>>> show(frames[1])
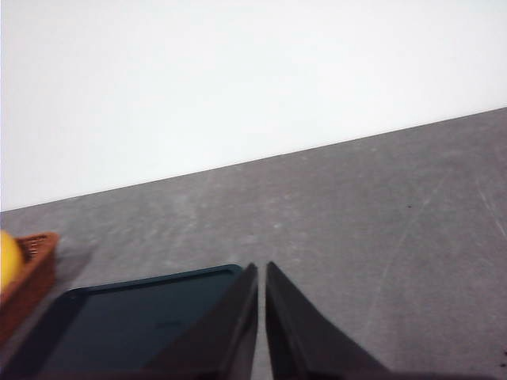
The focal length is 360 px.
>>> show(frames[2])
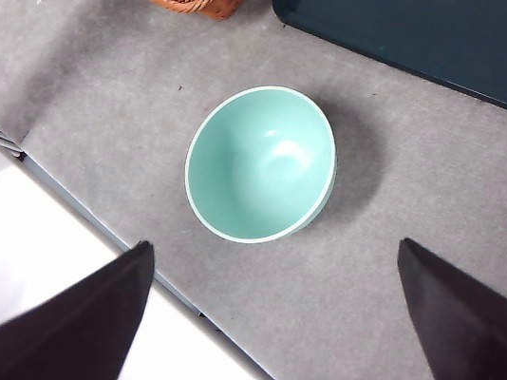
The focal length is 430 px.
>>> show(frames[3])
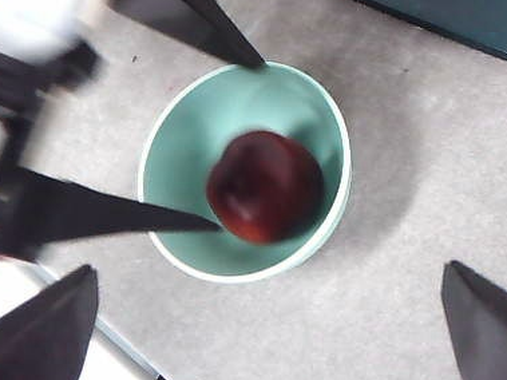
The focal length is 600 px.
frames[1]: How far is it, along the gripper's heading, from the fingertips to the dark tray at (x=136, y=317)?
23.7 centimetres.
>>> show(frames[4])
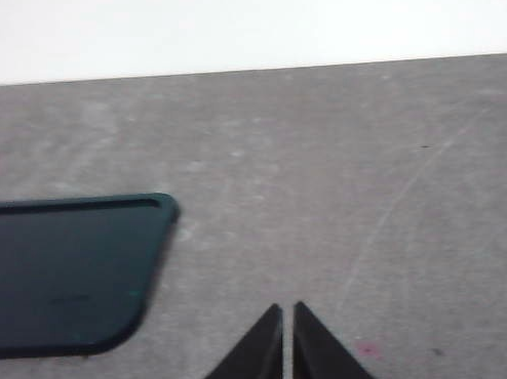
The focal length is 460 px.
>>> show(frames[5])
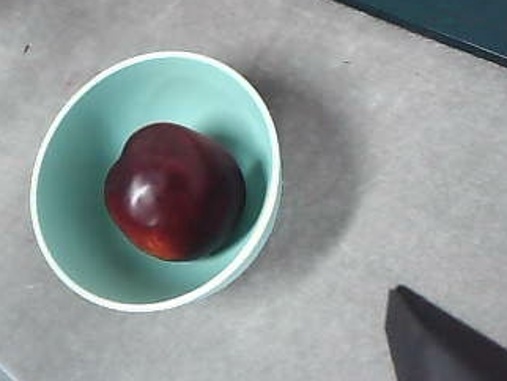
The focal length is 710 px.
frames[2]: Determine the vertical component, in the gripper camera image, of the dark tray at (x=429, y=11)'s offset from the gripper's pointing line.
Up 5.1 centimetres.
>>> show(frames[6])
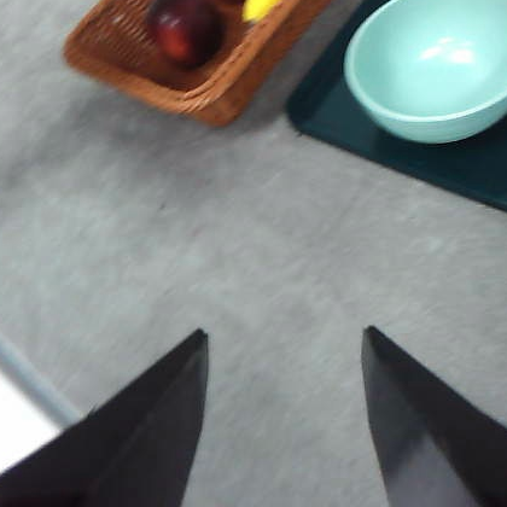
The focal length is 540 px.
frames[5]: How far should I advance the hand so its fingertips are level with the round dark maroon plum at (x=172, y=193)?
16.8 centimetres.
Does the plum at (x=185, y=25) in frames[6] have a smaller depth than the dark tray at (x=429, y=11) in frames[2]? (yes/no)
No.
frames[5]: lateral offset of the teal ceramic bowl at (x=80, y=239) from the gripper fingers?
Left 4.9 centimetres.
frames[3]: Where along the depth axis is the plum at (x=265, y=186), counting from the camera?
29.8 centimetres.
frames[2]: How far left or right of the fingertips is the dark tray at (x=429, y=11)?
Right 12.7 centimetres.
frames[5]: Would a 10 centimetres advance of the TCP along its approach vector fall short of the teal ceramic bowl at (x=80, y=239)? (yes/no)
Yes.
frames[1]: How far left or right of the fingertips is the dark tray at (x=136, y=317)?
Left 14.7 centimetres.
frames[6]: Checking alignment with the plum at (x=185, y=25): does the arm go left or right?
Left.
